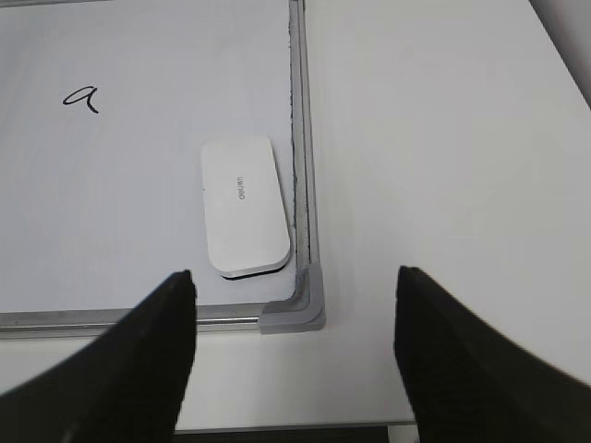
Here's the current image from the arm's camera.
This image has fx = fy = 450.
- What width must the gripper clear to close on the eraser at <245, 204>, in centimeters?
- 6.4 centimeters.
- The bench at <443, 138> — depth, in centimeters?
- 41.9 centimeters.
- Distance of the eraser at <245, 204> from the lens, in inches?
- 14.6 inches.
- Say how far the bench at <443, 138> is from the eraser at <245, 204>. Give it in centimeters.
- 19.4 centimeters.
